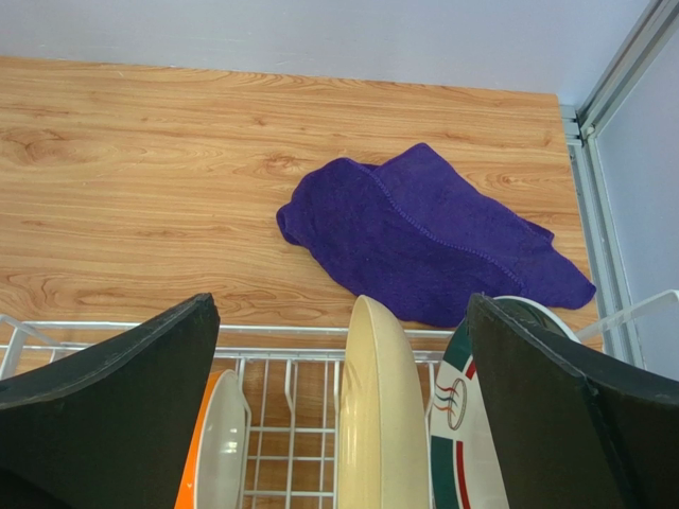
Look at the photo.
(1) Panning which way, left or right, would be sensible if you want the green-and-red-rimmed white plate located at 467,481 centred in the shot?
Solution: Right
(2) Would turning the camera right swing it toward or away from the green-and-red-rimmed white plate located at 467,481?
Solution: Toward
